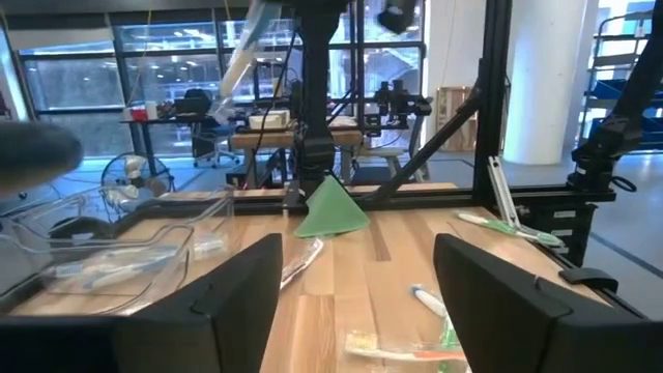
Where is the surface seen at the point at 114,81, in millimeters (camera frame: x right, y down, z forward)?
(-2862, -1412, 4333)

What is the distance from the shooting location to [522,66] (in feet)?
11.806

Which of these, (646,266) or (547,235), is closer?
(547,235)

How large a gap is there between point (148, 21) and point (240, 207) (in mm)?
4565

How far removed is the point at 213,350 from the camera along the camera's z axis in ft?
0.184

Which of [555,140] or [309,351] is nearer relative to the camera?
[309,351]

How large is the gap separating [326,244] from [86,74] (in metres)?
5.219

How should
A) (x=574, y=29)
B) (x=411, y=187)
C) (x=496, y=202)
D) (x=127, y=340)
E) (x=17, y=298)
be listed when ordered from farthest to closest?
(x=574, y=29), (x=411, y=187), (x=496, y=202), (x=17, y=298), (x=127, y=340)

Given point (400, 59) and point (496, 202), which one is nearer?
point (496, 202)

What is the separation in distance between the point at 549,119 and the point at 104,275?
4230 millimetres

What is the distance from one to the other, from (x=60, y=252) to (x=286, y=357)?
0.426 m

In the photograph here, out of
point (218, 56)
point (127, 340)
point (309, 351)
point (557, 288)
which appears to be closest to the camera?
point (127, 340)

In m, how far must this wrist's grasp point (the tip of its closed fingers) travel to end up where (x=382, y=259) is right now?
0.409

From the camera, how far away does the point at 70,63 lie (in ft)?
14.192

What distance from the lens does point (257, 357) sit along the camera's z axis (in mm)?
81

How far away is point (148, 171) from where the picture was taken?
3.440m

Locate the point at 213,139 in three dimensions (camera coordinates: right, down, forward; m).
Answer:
(-1.382, -0.579, 3.862)

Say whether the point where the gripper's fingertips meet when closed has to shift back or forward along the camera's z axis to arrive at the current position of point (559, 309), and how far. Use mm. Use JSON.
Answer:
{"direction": "back", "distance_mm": 49}

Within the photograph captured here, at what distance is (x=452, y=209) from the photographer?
2.288 feet

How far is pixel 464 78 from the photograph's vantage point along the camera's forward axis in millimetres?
3706

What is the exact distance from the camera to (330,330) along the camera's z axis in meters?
0.362

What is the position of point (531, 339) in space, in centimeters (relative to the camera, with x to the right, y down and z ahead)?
(3.8, 2.9, 6.3)

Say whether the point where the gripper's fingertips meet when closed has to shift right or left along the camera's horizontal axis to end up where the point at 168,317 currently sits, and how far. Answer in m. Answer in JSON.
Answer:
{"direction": "left", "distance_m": 0.038}

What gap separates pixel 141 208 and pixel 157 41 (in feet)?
14.412

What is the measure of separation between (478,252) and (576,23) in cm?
446.3

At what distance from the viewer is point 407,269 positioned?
0.475 metres

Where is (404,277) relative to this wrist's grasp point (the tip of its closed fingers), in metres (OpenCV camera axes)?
(0.086, 0.100, 0.348)
